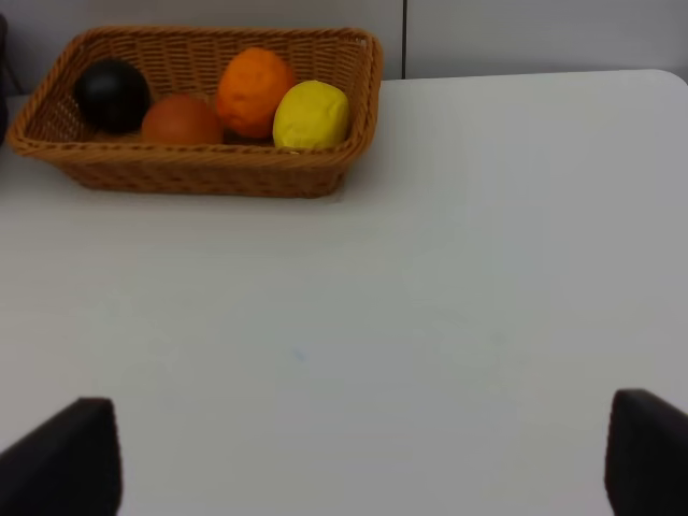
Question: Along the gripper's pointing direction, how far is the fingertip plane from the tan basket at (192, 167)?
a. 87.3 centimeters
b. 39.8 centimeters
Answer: b. 39.8 centimeters

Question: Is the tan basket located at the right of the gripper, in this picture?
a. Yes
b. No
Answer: b. No

